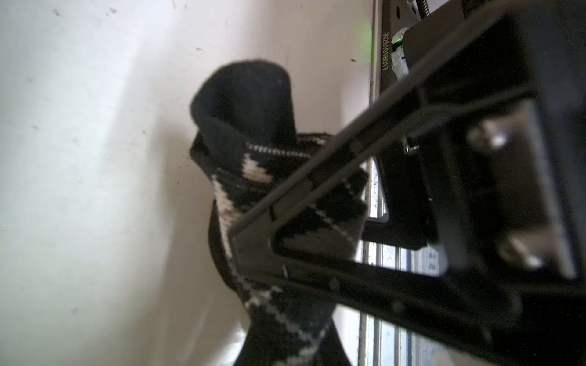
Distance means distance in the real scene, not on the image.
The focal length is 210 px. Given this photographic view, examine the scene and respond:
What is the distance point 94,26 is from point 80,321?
10.2 centimetres

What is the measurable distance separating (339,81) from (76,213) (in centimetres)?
17.5

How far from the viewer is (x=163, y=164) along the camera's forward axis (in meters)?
0.088

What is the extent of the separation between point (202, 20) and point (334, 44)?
10.9cm

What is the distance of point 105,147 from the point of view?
0.254 feet

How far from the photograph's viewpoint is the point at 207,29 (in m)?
0.106

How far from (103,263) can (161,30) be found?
0.095 meters

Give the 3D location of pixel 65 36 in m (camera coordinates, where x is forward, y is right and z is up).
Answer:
(0.075, -0.083, 0.050)

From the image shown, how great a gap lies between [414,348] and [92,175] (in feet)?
0.844

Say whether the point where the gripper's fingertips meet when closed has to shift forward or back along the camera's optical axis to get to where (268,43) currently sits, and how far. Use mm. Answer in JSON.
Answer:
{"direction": "forward", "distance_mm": 36}

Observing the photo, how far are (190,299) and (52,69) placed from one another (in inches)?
3.77

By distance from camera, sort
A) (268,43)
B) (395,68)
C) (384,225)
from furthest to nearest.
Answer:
(395,68) > (268,43) > (384,225)

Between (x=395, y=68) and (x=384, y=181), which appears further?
(x=395, y=68)

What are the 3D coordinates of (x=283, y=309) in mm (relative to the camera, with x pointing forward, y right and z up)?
(59, -3, -34)

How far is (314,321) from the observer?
0.060 metres

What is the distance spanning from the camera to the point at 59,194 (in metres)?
0.069

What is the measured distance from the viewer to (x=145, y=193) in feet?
0.274

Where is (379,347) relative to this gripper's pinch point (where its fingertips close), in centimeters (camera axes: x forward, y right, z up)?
(6.6, 6.9, -7.0)

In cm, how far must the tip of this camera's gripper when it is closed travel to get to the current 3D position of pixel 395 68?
21.5

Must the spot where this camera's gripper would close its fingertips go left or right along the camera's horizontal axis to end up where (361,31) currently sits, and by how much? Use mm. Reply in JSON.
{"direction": "right", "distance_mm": 68}

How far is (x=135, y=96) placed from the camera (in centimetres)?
8.5

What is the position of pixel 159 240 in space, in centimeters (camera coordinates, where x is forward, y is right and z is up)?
(8.5, -5.5, -2.3)

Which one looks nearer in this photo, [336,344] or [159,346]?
[336,344]

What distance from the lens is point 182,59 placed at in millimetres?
98

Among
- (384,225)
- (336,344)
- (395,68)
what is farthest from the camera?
(395,68)

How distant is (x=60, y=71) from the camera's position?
7.3 centimetres

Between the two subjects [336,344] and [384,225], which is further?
[384,225]
